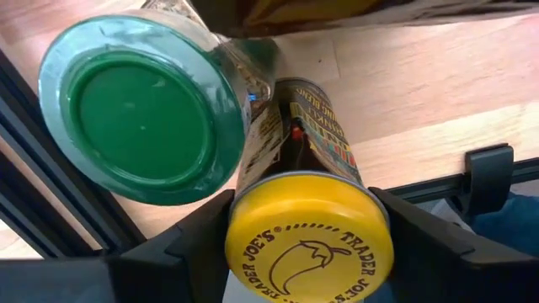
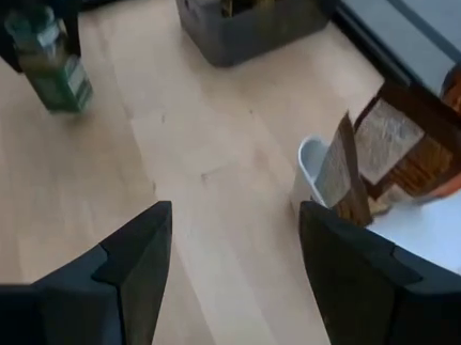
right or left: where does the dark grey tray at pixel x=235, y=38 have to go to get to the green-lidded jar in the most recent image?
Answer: Left
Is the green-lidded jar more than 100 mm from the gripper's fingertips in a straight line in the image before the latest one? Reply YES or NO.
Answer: NO
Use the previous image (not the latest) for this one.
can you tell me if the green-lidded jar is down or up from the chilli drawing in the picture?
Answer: Up
